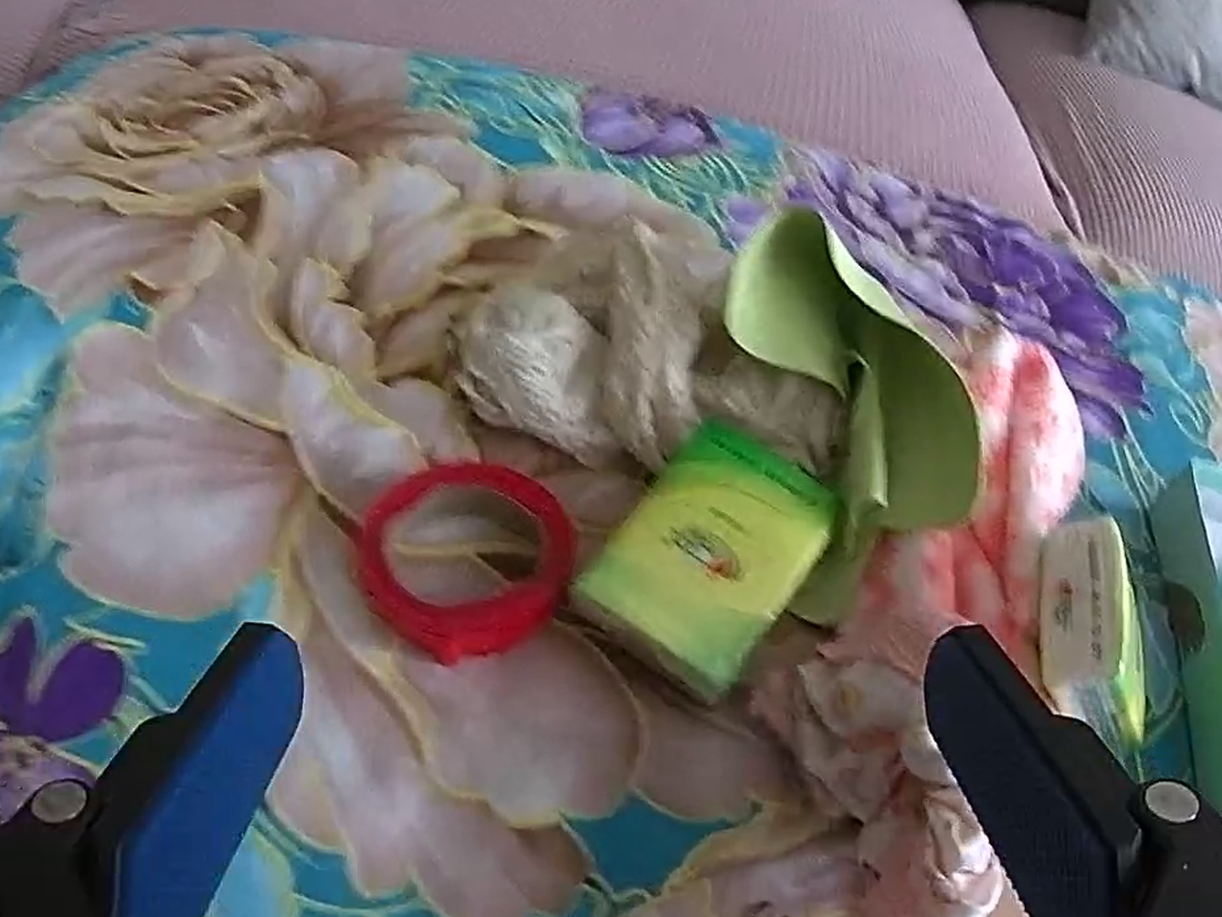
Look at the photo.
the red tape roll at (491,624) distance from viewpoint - 19.7 centimeters
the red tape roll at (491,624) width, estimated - 5.7 centimeters
